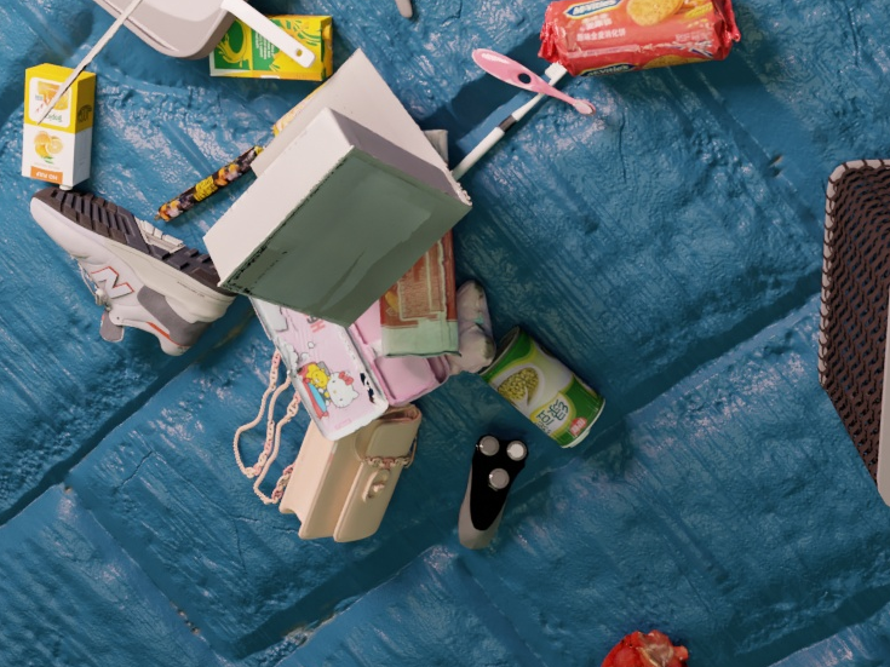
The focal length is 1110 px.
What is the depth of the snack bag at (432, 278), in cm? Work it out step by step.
Opposite edges: (426, 130), (433, 356)
True span: about 22.3 cm
Span in pixels = sqrt((433 - 426)^2 + (356 - 130)^2) = 226 px
Distance from the camera = focal length * true span / span in pixels = 1110 * 22.3 / 226 = 109.5 cm
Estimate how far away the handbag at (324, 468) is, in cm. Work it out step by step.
Opposite edges: (235, 428), (394, 489)
True span: about 18.7 cm
Span in pixels = sqrt((394 - 235)^2 + (489 - 428)^2) = 170 px
Distance from the camera = focal length * true span / span in pixels = 1110 * 18.7 / 170 = 122.1 cm
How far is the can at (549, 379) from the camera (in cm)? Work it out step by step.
Opposite edges: (497, 347), (592, 427)
True span: about 12.7 cm
Span in pixels = sqrt((592 - 497)^2 + (427 - 347)^2) = 124 px
Distance from the camera = focal length * true span / span in pixels = 1110 * 12.7 / 124 = 113.7 cm
